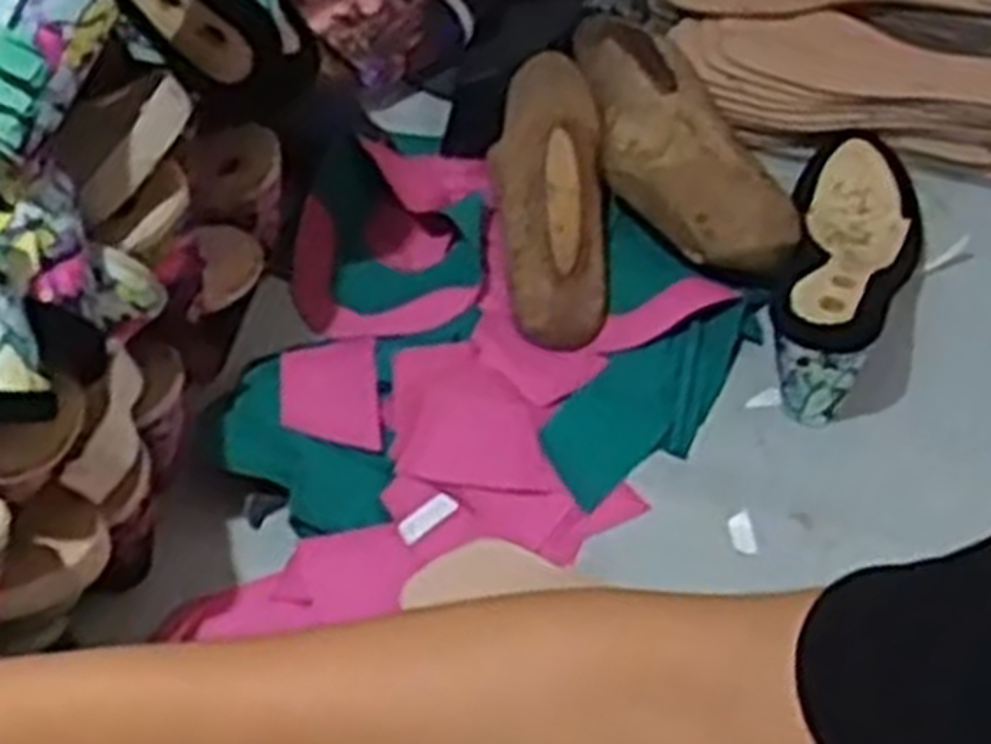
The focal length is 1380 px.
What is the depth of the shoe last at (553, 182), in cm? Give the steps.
Opposite edges: (542, 52), (551, 347)
Physical span ≈ 18.7 cm
Apparent span = √((551 - 542)² + (347 - 52)²) = 295 px
Distance = focal length · physical span / apparent span = 1380 · 18.7 / 295 = 87.5 cm
